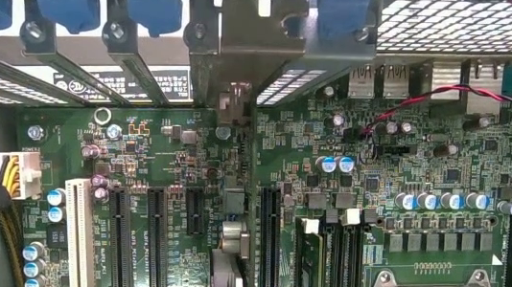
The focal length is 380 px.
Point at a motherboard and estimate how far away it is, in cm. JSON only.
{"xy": [376, 225], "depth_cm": 21.2}
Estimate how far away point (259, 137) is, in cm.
20.5
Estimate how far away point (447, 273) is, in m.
0.21
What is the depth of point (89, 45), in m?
0.10
